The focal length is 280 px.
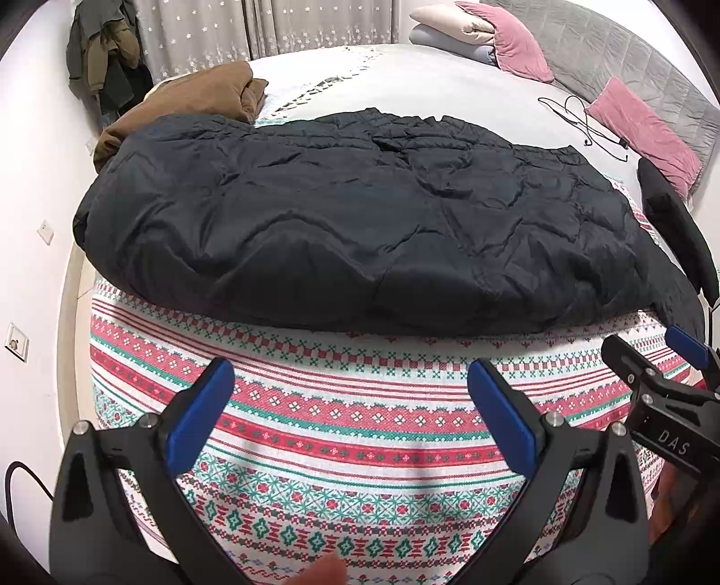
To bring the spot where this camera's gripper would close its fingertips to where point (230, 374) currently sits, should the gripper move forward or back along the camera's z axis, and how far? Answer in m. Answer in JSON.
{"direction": "back", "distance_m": 0.027}

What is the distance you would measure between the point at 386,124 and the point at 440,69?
0.66 metres

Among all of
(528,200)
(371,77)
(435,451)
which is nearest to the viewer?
(435,451)

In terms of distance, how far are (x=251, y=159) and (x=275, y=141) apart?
0.05m

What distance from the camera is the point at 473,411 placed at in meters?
0.15

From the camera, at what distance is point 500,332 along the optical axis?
167 mm

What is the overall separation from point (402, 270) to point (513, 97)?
0.84 metres

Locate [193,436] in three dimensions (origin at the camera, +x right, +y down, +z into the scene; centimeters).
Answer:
(-4.8, 4.7, 6.7)

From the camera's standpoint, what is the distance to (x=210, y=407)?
8.2 cm

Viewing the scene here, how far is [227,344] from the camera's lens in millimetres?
182

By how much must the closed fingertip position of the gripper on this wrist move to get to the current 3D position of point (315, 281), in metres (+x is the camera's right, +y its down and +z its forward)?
(-0.016, -0.036, 0.004)

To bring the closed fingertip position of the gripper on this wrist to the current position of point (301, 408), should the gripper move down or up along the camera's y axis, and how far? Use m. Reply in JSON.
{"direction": "down", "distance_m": 0.043}

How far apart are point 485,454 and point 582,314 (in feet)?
0.45

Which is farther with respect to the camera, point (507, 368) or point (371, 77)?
point (371, 77)

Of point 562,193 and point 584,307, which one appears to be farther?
point 562,193

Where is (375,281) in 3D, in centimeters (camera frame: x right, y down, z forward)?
(1.3, -0.2, 13.4)

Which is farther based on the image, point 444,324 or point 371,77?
point 371,77

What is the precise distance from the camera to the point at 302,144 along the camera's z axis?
25.1 centimetres

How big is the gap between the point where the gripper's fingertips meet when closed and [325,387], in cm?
5.0

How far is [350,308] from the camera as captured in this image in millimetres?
141

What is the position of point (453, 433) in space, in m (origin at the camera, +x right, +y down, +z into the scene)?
(0.066, 0.094, 0.148)

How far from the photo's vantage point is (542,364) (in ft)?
0.56

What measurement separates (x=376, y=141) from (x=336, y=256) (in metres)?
0.22

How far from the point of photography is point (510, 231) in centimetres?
17.3

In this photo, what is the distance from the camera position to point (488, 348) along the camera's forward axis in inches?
7.08

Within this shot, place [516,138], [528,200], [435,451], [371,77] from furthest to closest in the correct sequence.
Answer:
[371,77], [516,138], [528,200], [435,451]

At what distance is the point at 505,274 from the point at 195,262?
174 mm
